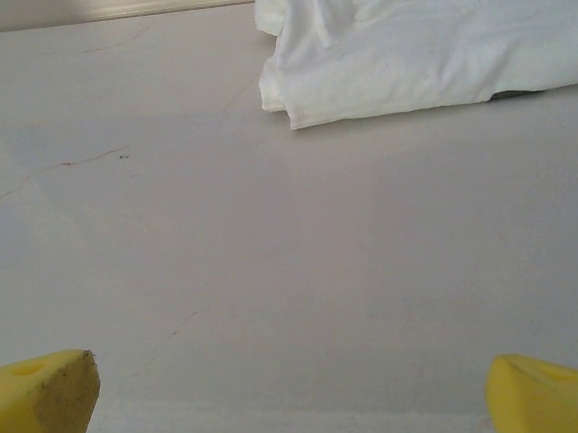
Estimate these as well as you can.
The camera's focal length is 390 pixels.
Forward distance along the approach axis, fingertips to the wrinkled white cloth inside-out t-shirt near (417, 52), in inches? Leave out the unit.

7.4

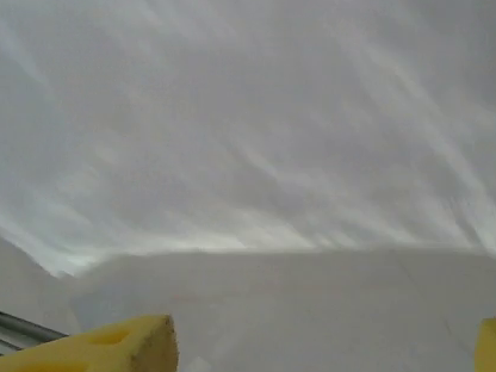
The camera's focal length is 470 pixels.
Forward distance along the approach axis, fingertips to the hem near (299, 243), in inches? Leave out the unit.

3.7

